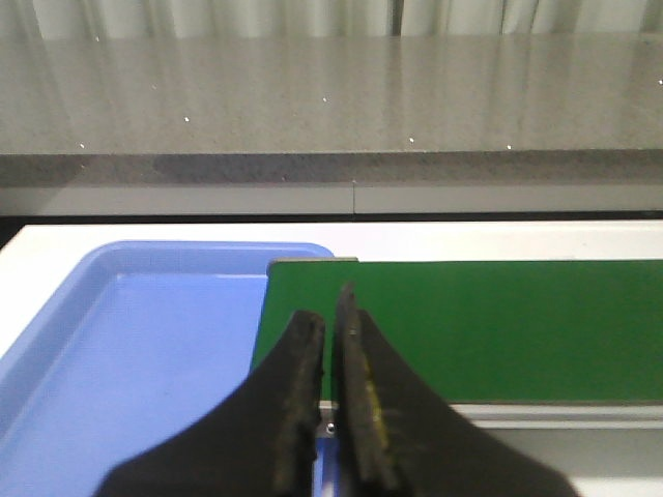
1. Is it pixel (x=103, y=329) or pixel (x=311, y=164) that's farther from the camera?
pixel (x=311, y=164)
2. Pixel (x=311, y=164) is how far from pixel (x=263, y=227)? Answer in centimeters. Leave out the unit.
10.3
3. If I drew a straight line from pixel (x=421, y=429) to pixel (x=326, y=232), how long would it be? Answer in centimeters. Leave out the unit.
54.9
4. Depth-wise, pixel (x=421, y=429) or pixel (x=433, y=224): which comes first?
pixel (x=421, y=429)
